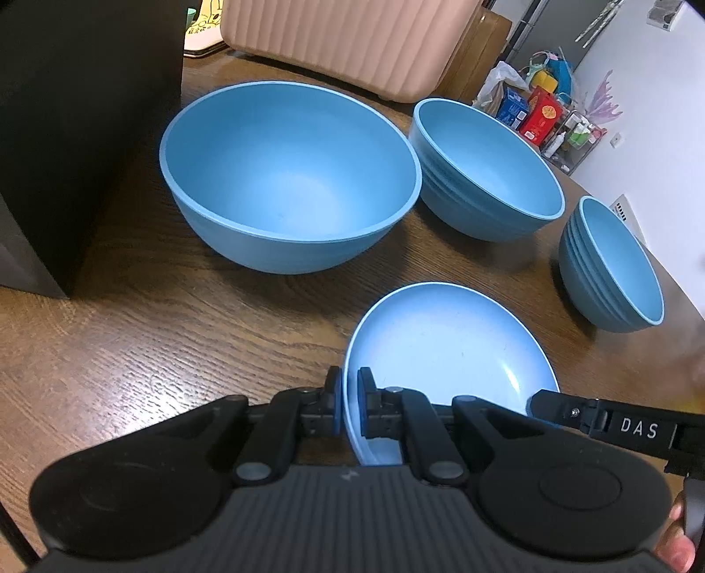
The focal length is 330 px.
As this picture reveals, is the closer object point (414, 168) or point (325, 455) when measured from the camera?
point (325, 455)

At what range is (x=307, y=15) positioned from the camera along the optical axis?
0.918ft

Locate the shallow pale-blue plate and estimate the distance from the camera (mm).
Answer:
(445, 344), 194 mm

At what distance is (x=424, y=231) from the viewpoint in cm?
26.3

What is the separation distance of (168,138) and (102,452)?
153 mm

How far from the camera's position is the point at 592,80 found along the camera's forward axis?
148.6 cm

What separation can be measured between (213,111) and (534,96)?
1.996 meters

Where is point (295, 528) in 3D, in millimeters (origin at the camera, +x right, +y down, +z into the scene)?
(-9, 38, 43)

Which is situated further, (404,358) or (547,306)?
(547,306)

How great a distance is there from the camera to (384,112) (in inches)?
13.89

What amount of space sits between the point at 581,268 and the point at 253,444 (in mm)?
284

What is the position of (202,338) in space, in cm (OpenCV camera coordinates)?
(-8.3, 2.5, 17.1)

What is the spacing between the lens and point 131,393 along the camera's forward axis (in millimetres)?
142

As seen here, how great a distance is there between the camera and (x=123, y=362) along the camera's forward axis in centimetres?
14.9

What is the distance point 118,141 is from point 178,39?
12.8 cm

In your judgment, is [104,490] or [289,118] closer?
[104,490]

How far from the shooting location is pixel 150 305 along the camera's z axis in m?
0.169

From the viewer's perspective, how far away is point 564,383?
0.228 metres
